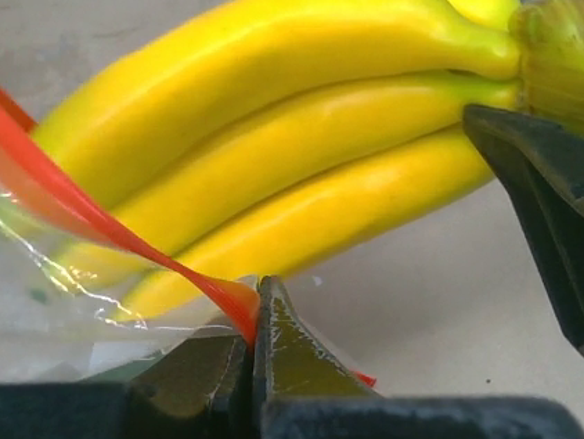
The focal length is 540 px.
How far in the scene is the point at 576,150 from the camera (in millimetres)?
117

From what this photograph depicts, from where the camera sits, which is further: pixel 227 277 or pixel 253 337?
pixel 227 277

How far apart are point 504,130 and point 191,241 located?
0.11m

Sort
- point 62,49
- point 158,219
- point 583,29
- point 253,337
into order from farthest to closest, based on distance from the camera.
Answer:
point 62,49
point 158,219
point 583,29
point 253,337

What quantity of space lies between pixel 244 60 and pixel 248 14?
0.58 inches

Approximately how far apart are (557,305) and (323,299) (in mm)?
228

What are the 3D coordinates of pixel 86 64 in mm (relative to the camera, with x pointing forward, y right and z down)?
(402, -156, -118)

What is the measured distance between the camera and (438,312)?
37.1cm

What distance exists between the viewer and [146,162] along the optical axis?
0.17 m

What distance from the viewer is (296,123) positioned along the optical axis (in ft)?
0.59

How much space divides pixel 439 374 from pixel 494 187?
5.45 inches

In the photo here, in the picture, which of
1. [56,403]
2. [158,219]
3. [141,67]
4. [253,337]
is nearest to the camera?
[56,403]

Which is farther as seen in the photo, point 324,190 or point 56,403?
point 324,190

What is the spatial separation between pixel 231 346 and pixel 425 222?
30.8cm

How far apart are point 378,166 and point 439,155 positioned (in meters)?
0.02

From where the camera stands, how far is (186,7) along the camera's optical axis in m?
0.41

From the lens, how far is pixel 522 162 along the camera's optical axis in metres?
0.15

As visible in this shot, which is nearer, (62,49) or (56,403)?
(56,403)

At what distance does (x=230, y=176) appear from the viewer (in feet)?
0.59

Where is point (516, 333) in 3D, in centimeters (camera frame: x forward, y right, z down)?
(36.9, 15.3, 7.7)

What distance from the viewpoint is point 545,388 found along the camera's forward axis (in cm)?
36.3

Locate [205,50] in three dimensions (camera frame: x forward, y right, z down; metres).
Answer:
(0.159, -0.026, -0.051)

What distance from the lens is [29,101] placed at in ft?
1.29
